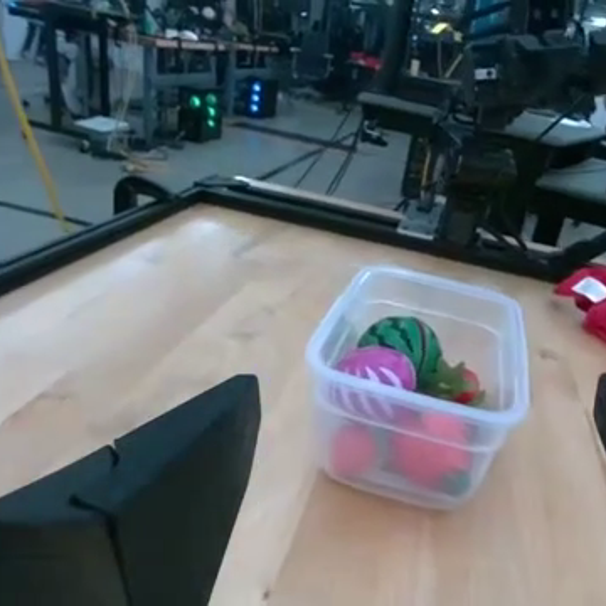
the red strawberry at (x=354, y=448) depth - 30.3 centimetres
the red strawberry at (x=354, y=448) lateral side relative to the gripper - Left
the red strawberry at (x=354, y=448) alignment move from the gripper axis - Left 2.7 centimetres, down 12.2 centimetres
